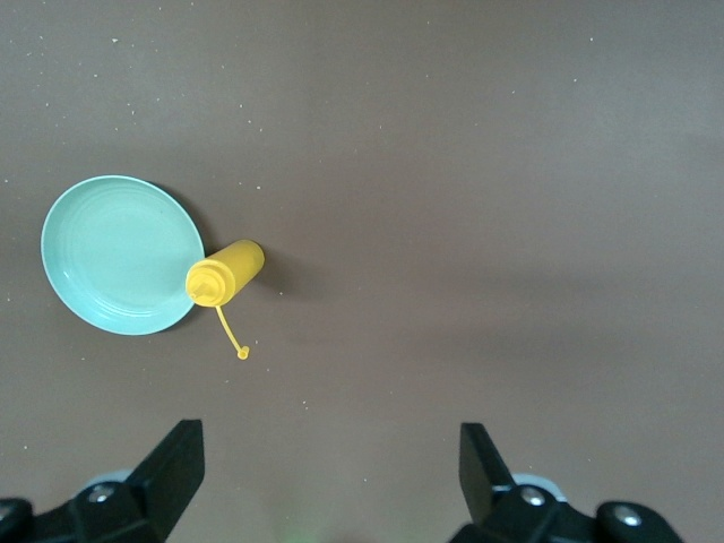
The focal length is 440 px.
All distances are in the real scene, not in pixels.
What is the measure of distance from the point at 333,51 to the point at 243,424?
0.498 m

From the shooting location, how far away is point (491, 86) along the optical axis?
508 mm

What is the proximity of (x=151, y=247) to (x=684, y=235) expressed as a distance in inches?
26.55

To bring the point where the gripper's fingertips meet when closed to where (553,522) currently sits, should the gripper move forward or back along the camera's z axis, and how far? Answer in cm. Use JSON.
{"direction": "back", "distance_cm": 6.7}

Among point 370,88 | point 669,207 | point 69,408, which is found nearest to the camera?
point 370,88

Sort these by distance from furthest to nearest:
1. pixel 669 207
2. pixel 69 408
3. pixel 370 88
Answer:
pixel 69 408
pixel 669 207
pixel 370 88

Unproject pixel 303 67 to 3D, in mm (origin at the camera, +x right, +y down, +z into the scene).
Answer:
(-71, -238, 502)

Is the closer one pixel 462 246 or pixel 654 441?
pixel 462 246

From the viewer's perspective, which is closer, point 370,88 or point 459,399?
point 370,88

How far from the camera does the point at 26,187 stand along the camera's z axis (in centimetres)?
53.3

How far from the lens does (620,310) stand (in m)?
0.574

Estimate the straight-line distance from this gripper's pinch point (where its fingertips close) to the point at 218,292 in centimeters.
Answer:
28.0

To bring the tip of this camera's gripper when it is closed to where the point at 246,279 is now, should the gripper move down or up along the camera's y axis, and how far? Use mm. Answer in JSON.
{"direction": "up", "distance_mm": 53}

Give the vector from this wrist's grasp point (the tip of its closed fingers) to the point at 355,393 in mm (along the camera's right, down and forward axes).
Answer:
(-2, 104, 436)

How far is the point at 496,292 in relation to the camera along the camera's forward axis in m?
0.567

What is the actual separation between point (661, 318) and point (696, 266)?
7.9 cm

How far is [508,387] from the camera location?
59.9 centimetres

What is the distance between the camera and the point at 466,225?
1.791 feet

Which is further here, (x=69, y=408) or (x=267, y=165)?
(x=69, y=408)

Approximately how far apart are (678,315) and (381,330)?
1.294 ft

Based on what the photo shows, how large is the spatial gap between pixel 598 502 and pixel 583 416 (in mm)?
150

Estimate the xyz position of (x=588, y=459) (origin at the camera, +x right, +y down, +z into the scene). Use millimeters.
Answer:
(324, 270, 628)

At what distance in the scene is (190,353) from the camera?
1.923 feet

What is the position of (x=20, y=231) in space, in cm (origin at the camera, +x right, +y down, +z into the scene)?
(-43.4, -5.3, 54.6)

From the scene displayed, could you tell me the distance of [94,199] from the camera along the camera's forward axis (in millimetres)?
525

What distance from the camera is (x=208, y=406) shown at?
605 mm

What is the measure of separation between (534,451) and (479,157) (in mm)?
421
